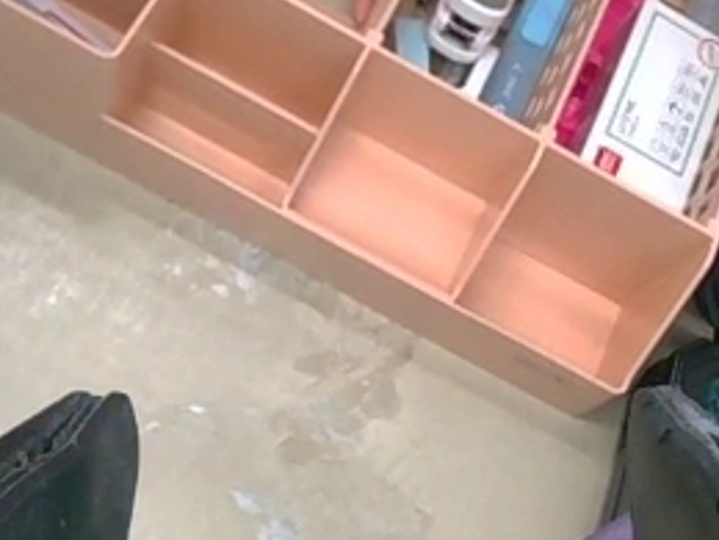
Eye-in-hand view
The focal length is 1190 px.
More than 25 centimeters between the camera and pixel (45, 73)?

yes

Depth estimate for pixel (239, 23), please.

That's 49.1 centimeters.

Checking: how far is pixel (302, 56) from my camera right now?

I'd estimate 49.3 centimeters.

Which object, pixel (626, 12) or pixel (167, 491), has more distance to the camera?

My answer is pixel (626, 12).

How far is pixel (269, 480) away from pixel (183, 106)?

I'd say 16.0 centimeters.

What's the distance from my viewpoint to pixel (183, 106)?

Looks like 50.8 centimeters.

